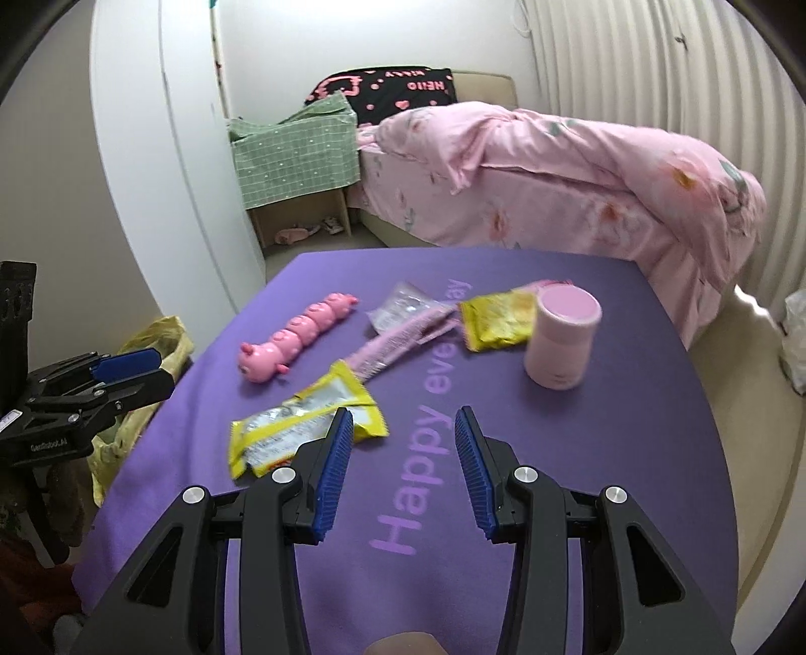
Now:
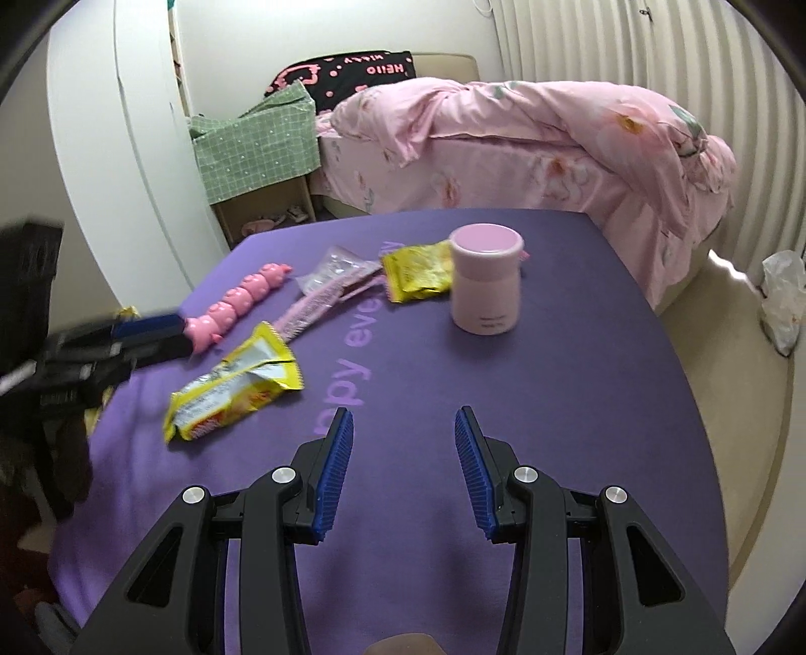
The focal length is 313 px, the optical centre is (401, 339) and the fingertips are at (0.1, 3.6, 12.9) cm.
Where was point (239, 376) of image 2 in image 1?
[321, 417]
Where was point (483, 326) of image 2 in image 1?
[556, 382]
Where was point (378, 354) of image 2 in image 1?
[459, 403]
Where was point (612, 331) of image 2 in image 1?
[660, 386]
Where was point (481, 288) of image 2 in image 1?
[560, 349]
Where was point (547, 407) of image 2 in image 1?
[608, 459]
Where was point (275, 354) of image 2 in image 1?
[352, 394]
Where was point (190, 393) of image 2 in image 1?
[262, 429]
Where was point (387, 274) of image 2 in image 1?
[464, 321]
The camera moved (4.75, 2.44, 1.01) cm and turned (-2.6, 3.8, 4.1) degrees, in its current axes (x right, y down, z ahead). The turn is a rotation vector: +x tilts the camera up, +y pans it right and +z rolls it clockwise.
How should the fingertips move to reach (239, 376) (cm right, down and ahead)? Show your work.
In image 1: (321, 417)
Lens distortion: too large to triangulate
Estimated depth ~ 19.9 cm
Right of the camera ~ -11.5 cm
Down from the camera ~ 2.6 cm
Offset = (right, down, depth) - fingertips = (-11.5, 2.6, 19.9) - (0.1, 3.6, 12.9) = (-11.6, -1.0, 7.0) cm
Between the fingers? no
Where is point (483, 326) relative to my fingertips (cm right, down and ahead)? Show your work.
In image 1: (556, 382)
Lens distortion: too large to triangulate
Estimated depth ~ 21.6 cm
Right of the camera = (x - centre x) * depth / focal length = (483 - 401) * 21.6 / 313 = 5.7 cm
Down from the camera = (y - centre y) * depth / focal length = (326 - 339) * 21.6 / 313 = -0.9 cm
Offset = (right, down, depth) - fingertips = (5.7, -0.9, 21.6) - (0.1, 3.6, 12.9) = (5.6, -4.5, 8.7) cm
Between the fingers? no
